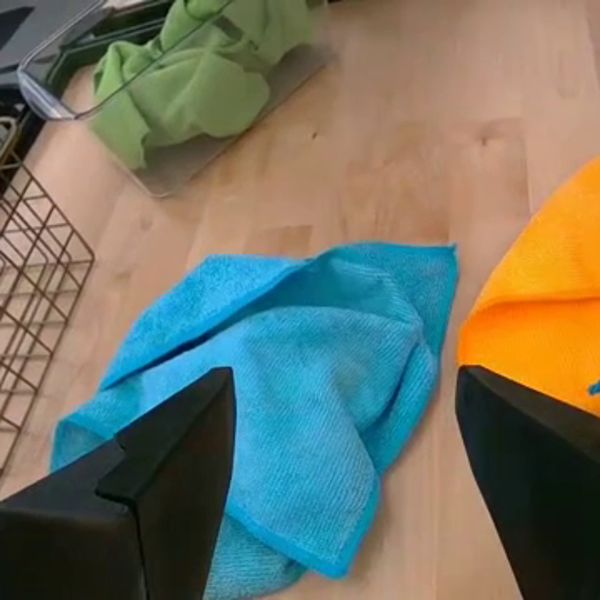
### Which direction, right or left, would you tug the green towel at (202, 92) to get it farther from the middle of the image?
Left

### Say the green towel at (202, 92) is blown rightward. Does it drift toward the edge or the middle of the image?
The middle

